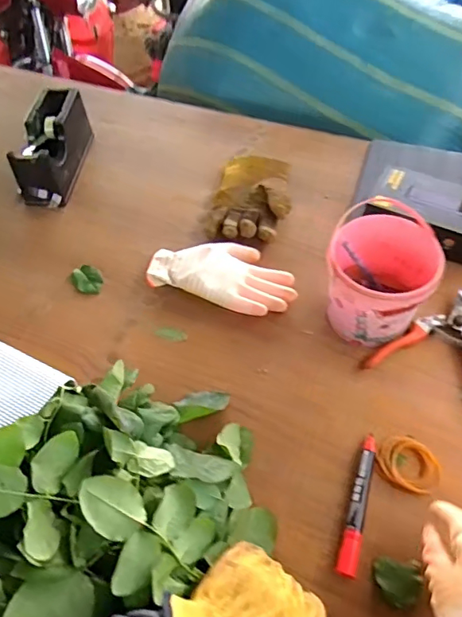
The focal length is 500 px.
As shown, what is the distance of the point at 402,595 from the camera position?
50.3 centimetres

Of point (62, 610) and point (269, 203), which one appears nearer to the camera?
point (62, 610)

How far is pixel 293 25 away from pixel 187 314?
0.760 metres

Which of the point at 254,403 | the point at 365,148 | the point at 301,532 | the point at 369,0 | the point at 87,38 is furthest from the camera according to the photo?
the point at 87,38

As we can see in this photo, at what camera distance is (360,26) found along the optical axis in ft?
3.487

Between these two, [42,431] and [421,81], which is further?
[421,81]

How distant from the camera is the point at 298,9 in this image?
108.7 cm

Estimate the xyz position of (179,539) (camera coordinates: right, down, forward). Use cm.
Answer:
(-4.6, 20.2, 44.0)

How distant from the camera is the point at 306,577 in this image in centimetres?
51.0

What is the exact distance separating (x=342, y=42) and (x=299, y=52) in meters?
0.093

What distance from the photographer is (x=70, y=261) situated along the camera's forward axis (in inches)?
31.17

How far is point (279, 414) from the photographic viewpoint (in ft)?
2.044

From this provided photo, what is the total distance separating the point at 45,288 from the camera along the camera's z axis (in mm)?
758

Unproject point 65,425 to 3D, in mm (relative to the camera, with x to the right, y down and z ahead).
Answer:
(-157, 111, 471)

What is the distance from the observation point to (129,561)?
0.398 metres

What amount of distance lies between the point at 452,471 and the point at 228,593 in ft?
0.992

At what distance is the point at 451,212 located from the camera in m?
0.734

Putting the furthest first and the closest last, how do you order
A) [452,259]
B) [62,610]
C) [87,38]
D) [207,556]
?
[87,38] → [452,259] → [207,556] → [62,610]

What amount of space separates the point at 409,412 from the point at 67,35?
68.90 inches

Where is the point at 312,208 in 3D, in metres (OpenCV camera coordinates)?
(0.139, -0.171, 0.856)

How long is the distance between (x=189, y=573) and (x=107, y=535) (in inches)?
3.42

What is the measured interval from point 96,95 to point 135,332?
1.611 feet
